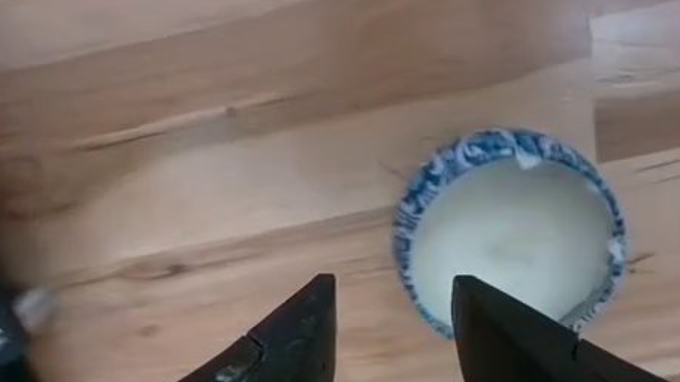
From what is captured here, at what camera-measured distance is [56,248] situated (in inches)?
6.97

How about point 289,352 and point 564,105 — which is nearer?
point 289,352

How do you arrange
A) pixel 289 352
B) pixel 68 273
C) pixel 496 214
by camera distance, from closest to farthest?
1. pixel 289 352
2. pixel 496 214
3. pixel 68 273

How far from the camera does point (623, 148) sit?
0.155m

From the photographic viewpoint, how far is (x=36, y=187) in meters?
0.170

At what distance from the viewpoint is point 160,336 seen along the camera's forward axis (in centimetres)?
18.7

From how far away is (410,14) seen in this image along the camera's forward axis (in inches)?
5.74

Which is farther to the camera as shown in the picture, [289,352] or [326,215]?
[326,215]

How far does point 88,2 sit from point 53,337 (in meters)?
0.128

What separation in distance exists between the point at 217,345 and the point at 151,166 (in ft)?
0.243

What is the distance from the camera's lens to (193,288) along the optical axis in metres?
0.180

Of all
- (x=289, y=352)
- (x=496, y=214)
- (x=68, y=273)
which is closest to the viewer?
(x=289, y=352)

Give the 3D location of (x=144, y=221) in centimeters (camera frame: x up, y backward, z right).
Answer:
(-1.1, -17.2, -6.9)

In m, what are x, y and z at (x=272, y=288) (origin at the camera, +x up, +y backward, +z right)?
(-0.036, -0.178, -0.025)

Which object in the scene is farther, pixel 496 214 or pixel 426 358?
pixel 426 358

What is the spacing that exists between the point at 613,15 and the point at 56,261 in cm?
20.5

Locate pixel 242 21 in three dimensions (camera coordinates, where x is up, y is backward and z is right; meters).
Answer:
(0.051, -0.149, -0.029)

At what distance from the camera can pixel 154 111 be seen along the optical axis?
159mm

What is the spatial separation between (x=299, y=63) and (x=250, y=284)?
8.1 cm

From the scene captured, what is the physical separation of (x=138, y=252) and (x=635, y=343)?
0.188m

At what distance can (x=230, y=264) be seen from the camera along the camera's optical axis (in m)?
0.175

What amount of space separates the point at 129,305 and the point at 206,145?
0.238ft

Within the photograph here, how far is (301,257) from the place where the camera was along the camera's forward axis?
0.568ft
